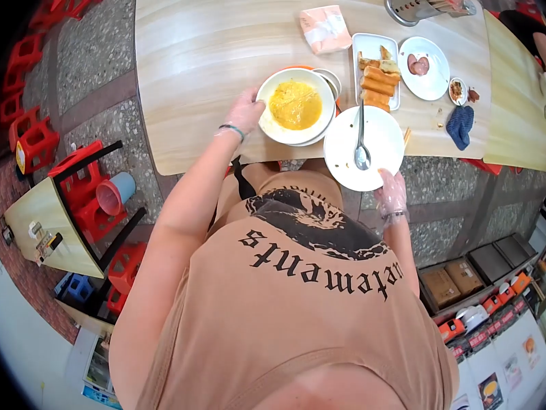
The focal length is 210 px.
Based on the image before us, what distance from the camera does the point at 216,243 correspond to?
20.9 cm

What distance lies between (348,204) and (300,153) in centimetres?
102.7

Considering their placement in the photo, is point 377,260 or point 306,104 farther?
point 306,104

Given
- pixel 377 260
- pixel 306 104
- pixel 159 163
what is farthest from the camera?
pixel 159 163

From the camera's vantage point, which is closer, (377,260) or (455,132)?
(377,260)

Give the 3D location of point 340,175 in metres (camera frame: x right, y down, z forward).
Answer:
(0.138, -0.061, 0.411)

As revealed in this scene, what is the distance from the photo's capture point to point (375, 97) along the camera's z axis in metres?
0.430

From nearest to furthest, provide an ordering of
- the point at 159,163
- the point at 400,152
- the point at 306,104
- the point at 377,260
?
the point at 377,260
the point at 400,152
the point at 306,104
the point at 159,163

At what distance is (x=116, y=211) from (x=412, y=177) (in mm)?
2183

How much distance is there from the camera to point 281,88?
0.422 m

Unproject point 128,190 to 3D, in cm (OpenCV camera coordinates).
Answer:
(-110.7, -11.7, 131.8)

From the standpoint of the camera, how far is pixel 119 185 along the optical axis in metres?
1.251

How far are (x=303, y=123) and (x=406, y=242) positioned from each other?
0.350m

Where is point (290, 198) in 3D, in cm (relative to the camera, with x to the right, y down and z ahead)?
(2.7, -1.0, 33.4)

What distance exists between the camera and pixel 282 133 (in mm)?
465

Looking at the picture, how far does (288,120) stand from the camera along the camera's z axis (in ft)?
1.514

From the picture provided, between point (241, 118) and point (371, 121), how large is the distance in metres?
0.260

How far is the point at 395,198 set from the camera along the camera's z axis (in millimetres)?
371

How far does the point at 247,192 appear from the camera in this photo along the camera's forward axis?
15.55 inches

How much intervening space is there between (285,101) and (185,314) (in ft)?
1.470

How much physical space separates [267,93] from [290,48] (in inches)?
6.17

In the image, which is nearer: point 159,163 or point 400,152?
point 400,152

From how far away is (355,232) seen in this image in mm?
241
